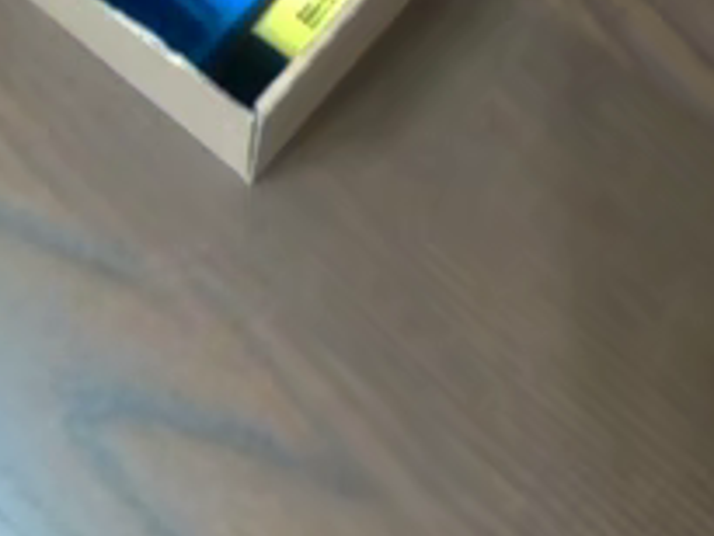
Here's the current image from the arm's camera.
Tell me the distance from the viewpoint to pixel 426,516. Give it in centimetres.

40.1 cm from the camera.

how far away is pixel 555,530 from the camera in this shot
Give it in centimetres.

About 40.6 cm from the camera.

What's the range from the camera to pixel 78,381, in centimetres?

The depth is 39.1 cm.

What distance is pixel 99,151 from the camera at, in centimetres?

It's roughly 40.1 cm from the lens.

Tell me the distance from the viewpoint to pixel 447,308. Give it in centimetres.

Estimated at 41.0 cm.

